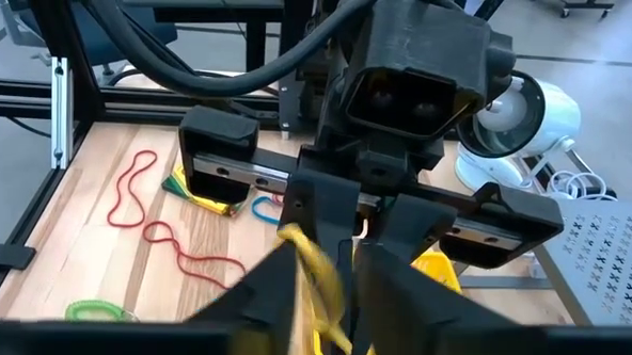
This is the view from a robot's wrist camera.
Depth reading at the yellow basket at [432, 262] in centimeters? 37.9
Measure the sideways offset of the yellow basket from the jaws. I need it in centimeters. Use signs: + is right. 14.1
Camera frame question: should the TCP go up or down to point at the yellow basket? down
